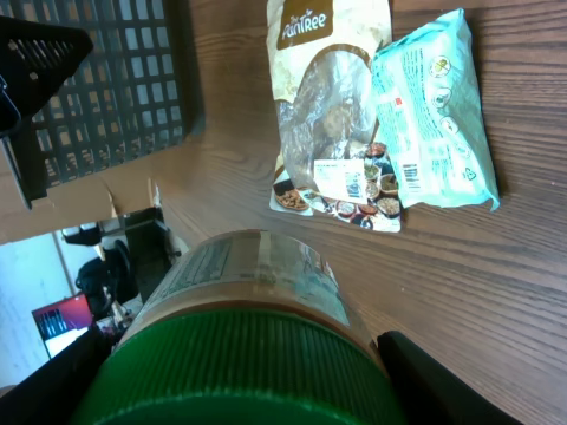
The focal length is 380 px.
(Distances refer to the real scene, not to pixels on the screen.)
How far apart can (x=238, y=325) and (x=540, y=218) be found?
0.814 ft

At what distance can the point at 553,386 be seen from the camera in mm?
273

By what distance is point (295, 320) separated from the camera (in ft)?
0.235

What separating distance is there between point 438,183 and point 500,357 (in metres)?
0.141

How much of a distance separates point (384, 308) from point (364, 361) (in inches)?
13.15

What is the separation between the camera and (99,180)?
87.1cm

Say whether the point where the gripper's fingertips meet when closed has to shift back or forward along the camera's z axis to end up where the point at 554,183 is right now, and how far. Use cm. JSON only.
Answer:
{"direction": "forward", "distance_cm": 14.3}

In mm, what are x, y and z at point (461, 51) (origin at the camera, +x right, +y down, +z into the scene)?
(105, -96, 235)

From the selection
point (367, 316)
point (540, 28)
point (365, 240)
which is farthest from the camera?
point (367, 316)

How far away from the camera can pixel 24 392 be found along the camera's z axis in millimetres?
58

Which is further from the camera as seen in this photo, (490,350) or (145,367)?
(490,350)

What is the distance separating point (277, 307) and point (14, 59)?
266 mm

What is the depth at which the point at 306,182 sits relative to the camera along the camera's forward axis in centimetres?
37.1

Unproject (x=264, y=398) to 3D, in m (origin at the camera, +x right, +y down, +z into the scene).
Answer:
(-0.003, 0.027, 0.055)

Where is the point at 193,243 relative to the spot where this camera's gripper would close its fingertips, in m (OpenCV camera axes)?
(-0.193, 0.035, 0.742)

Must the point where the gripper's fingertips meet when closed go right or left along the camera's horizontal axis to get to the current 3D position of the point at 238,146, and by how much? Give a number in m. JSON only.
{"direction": "left", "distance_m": 0.058}

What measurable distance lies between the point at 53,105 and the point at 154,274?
152.66 inches

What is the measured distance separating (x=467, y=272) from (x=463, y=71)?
0.148 m

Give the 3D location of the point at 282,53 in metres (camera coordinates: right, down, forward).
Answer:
(-0.001, -0.147, 0.355)

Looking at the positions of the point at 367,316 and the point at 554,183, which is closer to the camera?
the point at 554,183

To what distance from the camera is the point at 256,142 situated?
19.66 inches

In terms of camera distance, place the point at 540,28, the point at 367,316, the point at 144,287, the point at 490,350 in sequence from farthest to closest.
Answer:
1. the point at 144,287
2. the point at 367,316
3. the point at 490,350
4. the point at 540,28

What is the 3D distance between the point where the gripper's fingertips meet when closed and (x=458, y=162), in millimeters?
216

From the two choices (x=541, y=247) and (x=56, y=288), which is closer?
(x=541, y=247)

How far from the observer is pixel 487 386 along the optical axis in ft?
1.039

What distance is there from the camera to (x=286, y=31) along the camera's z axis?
34.8 centimetres

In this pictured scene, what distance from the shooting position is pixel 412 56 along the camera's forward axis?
0.251 m
